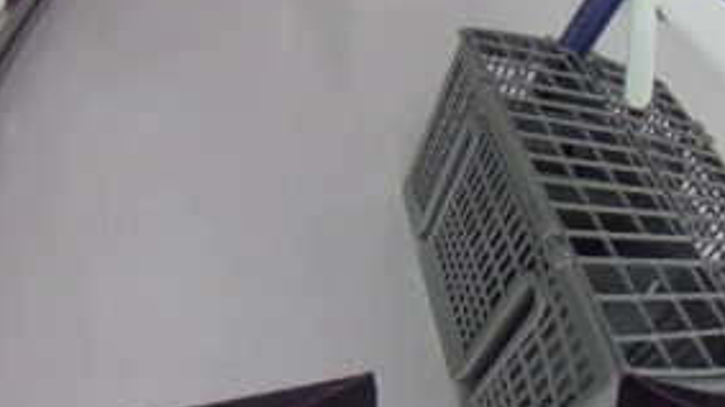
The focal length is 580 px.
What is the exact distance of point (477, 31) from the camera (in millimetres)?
306

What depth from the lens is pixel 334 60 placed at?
483mm

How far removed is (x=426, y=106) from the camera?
0.467 m

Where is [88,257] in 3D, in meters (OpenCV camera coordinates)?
(-0.150, 0.026, 0.290)

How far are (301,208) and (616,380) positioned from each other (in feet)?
0.740

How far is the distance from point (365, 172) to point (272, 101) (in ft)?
0.309

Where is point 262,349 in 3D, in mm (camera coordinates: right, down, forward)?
(-51, 70, 278)

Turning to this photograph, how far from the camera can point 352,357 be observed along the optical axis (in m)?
0.287

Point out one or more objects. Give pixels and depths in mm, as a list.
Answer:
- grey cutlery basket (603, 254): 205 mm

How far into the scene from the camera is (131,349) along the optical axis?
0.260 metres

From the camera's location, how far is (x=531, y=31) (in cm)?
65.0

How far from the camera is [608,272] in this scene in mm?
195

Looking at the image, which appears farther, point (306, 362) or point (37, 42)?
point (37, 42)

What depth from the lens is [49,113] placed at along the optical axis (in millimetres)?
360

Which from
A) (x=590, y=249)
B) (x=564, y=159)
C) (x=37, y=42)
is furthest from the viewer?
(x=37, y=42)

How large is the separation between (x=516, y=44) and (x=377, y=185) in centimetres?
13.0

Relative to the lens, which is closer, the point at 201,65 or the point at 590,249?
the point at 590,249

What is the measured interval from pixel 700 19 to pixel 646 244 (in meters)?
0.821
